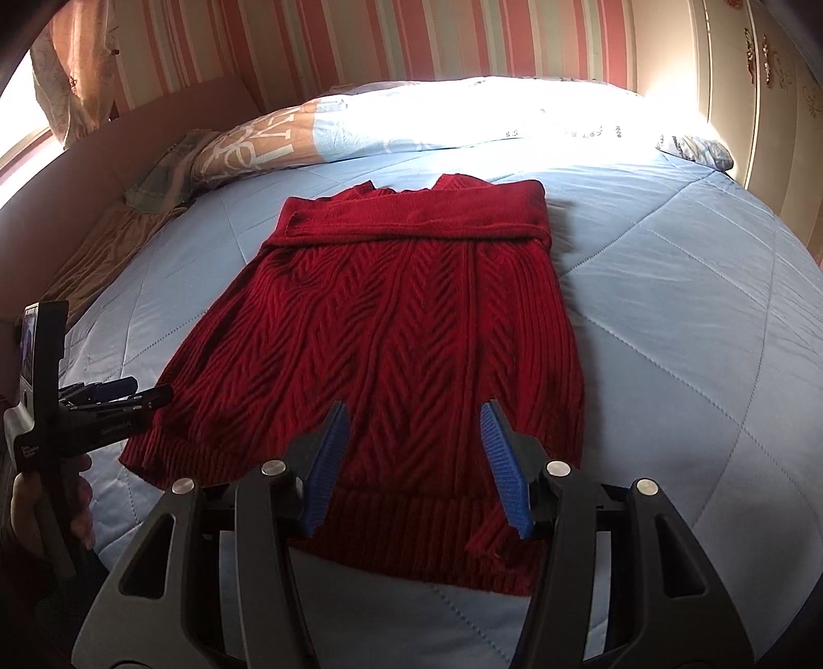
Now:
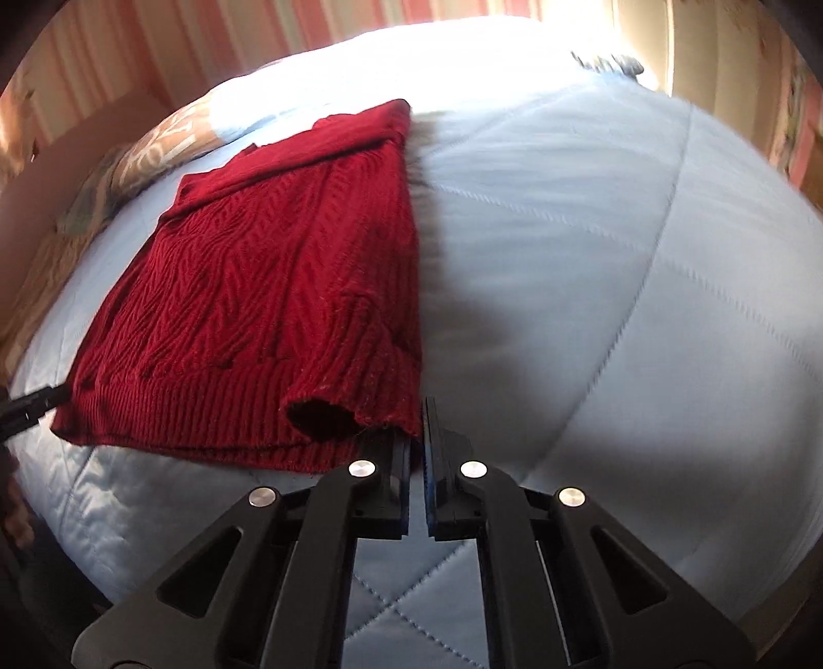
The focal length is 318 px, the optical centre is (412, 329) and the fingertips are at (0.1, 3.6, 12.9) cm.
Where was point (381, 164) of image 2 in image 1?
[535, 273]
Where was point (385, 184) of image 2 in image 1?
[549, 309]
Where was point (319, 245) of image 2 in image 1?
[500, 378]
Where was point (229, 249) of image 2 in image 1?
[383, 338]
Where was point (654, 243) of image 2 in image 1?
[744, 416]
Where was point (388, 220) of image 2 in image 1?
[562, 367]
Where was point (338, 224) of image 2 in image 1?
[512, 353]
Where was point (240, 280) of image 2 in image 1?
[405, 387]
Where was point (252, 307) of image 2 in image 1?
[426, 427]
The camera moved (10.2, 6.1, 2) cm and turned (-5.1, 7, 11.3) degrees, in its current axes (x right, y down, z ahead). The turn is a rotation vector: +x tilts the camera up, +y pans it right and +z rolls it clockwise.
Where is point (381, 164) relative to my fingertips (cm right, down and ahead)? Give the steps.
In image 1: (535, 273)
Lens distortion: too large to triangulate
Depth by eye ≈ 28.4 cm
Right of the camera ≈ -3.0 cm
Down from the camera ≈ -16.3 cm
From the fingertips = (right, down, depth) − fingertips = (-3.0, -16.3, 28.4) − (0.1, 3.6, 12.9) = (-3.1, -19.9, 15.5) cm
If I closed now, would that point be between the fingertips? no
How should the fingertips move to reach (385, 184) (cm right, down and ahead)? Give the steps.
In image 1: (549, 309)
Lens distortion: too large to triangulate
Depth by eye ≈ 24.9 cm
Right of the camera ≈ -2.3 cm
Down from the camera ≈ -12.3 cm
From the fingertips = (right, down, depth) − fingertips = (-2.3, -12.3, 24.9) − (0.1, 3.6, 12.9) = (-2.4, -15.9, 12.0) cm
If I closed now, would that point be between the fingertips? no
